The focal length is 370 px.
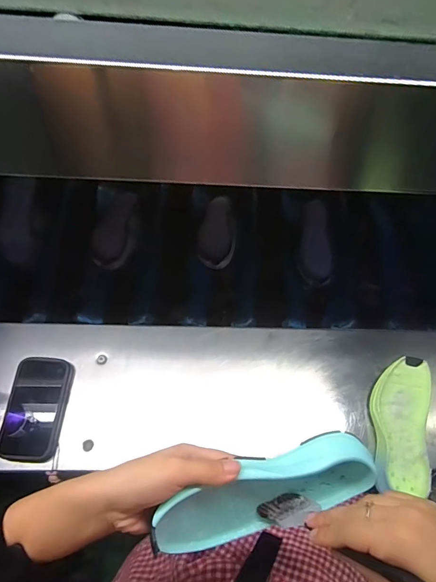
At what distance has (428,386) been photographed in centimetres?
53.8

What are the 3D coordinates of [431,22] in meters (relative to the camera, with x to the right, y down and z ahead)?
(0.165, -0.197, 0.310)

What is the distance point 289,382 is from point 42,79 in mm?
526

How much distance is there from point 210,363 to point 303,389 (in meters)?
0.157

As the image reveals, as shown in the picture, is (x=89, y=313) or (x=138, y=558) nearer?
(x=138, y=558)

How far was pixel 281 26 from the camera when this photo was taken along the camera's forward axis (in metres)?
0.309

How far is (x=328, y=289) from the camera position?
0.786 meters

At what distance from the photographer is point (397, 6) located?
12.54 inches

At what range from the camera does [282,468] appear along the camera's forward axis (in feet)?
0.964

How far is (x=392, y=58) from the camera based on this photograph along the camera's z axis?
28.4 centimetres

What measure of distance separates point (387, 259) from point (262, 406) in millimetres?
436

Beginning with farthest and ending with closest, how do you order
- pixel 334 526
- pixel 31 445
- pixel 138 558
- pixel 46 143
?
pixel 46 143 → pixel 31 445 → pixel 138 558 → pixel 334 526

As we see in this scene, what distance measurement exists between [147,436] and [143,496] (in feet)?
1.004

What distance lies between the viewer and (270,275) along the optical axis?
2.421ft

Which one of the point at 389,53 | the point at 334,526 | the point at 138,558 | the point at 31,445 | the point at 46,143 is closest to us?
the point at 334,526

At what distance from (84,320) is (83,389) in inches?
5.92

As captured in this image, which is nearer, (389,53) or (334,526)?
(334,526)

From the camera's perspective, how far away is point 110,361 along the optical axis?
0.616 meters

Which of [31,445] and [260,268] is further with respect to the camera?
[260,268]

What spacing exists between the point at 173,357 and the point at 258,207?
383mm

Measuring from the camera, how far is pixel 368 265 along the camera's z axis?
792mm

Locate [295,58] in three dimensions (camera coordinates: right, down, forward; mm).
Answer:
(56, -155, 290)

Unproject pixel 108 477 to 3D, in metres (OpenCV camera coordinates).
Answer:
(-0.083, 0.144, 0.268)
